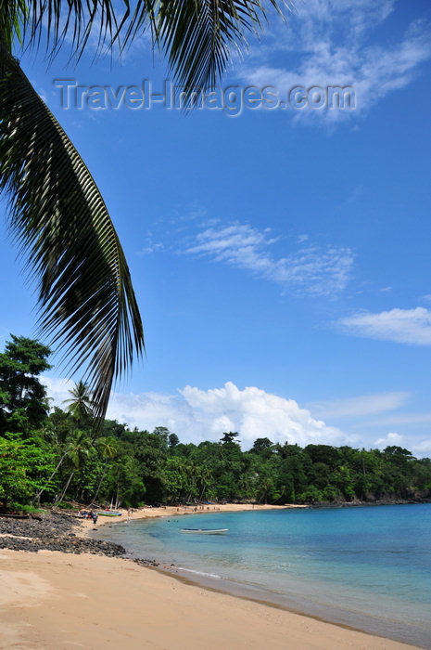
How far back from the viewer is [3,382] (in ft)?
99.6

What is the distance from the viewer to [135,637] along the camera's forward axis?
7.73m

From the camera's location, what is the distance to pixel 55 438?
44344 mm

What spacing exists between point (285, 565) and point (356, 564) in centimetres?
489

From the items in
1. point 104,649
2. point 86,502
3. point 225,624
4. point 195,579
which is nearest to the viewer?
point 104,649

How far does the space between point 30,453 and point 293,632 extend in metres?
19.7

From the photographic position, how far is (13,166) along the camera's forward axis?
3.06 meters

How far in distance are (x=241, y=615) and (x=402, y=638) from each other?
393cm

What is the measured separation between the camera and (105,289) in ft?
9.39

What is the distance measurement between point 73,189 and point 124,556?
2207 cm

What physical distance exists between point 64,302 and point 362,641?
1114 cm

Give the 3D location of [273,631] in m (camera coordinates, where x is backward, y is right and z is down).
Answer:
(-9.98, 1.28, 6.70)

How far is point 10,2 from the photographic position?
298cm

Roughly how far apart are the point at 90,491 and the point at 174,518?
13050 mm

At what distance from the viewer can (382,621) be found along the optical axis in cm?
1283

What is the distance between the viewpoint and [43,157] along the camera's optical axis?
2.91 m

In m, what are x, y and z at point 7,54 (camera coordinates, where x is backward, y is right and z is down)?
(-2.97, -1.35, -1.76)

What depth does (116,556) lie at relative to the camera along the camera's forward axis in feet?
67.3

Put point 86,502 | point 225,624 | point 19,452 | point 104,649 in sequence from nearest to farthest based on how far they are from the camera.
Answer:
point 104,649, point 225,624, point 19,452, point 86,502

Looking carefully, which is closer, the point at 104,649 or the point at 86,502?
the point at 104,649

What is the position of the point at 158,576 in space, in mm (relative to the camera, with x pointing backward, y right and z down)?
(-16547, -2084, 9090)

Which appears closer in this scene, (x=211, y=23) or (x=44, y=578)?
(x=211, y=23)

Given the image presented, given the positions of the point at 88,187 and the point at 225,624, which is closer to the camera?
the point at 88,187
